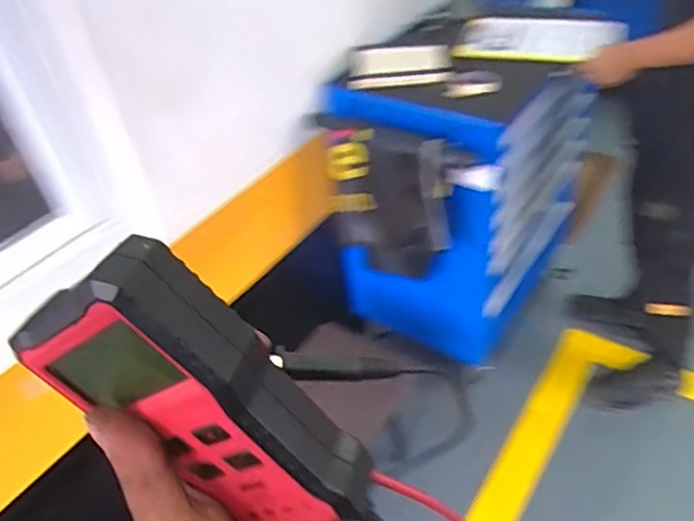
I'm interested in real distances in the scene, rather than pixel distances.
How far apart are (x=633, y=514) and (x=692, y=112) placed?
1.12m

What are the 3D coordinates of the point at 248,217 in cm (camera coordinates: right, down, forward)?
(-22.8, -9.9, 132.4)

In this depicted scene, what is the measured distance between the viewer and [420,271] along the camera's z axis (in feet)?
4.94

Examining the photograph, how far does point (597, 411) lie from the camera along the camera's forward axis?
1776 mm

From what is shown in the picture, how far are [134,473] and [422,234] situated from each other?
3.913 feet

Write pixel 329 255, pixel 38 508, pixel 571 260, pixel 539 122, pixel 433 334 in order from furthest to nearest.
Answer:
pixel 571 260 > pixel 433 334 > pixel 329 255 > pixel 539 122 > pixel 38 508

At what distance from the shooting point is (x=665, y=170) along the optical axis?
1579 mm

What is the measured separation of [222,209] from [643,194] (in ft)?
3.95

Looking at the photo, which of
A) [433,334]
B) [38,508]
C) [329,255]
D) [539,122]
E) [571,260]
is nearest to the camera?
[38,508]

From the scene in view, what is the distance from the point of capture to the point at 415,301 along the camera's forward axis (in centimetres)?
163.7

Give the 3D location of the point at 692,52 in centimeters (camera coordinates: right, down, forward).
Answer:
(69.5, -41.9, 115.6)

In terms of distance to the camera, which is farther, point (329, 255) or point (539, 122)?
point (329, 255)

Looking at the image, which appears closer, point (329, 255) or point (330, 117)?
point (330, 117)

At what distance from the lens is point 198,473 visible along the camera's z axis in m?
0.24

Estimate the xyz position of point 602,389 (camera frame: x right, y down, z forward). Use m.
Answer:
(0.797, 0.403, 1.789)

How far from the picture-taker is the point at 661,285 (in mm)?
1756

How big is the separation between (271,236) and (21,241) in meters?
0.54

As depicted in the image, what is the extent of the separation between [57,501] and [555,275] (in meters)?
1.65

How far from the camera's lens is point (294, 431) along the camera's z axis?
0.23m

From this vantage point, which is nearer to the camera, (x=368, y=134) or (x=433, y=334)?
(x=368, y=134)

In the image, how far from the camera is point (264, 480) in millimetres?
234

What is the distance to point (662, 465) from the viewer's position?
167.1 centimetres

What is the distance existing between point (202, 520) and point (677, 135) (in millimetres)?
1621
